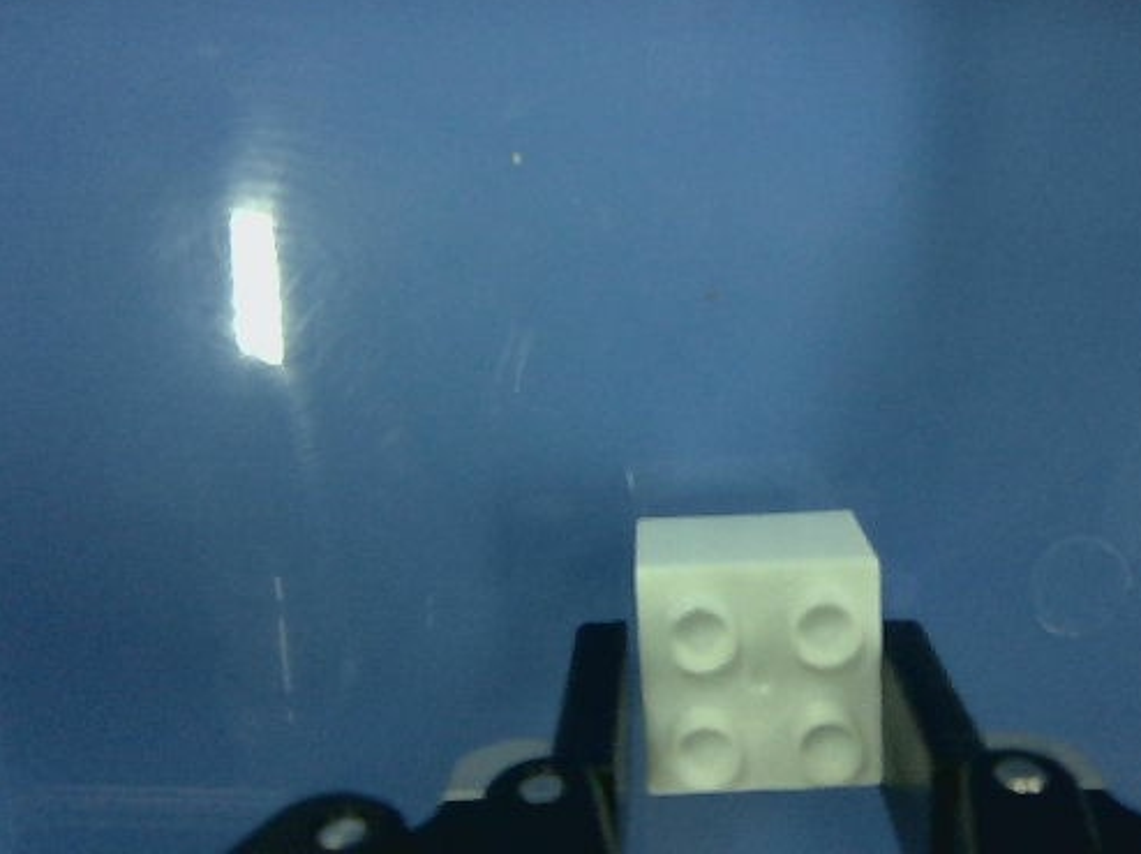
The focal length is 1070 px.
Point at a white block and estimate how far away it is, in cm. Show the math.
Location: (758, 605)
Edge pixels: (754, 514), (767, 789)
Size in the image = sqrt((767 - 754)^2 + (789 - 514)^2) = 275 px
True size: about 3.6 cm
Depth = focal length * true size / size in the image = 1070 * 3.6 / 275 = 14.0 cm
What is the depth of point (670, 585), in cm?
14.3
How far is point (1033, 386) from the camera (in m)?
0.163
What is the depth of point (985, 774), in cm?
11.3
